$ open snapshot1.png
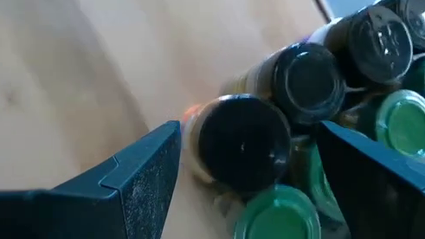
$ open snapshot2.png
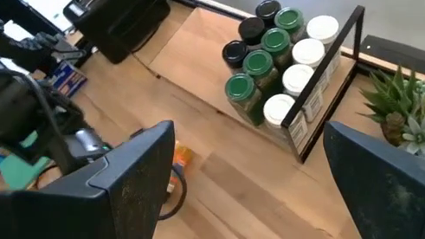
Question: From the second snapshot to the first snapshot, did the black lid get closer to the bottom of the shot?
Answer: yes

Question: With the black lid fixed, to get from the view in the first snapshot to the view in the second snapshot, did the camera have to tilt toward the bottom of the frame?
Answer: yes

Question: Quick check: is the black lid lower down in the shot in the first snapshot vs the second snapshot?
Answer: yes

